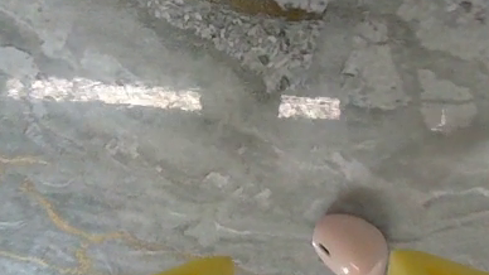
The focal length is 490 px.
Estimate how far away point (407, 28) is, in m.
0.096
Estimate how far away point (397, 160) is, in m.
0.111
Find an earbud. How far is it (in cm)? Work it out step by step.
Pixel: (348, 244)
Endpoints: (334, 272), (382, 234)
Size in pixels = √((382 − 334)² + (272 − 234)²) = 61 px
True size ≈ 1.5 cm
Depth = focal length × true size ÷ size in pixels = 490 × 1.5 ÷ 61 = 12.0 cm
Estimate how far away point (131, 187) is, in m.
0.118
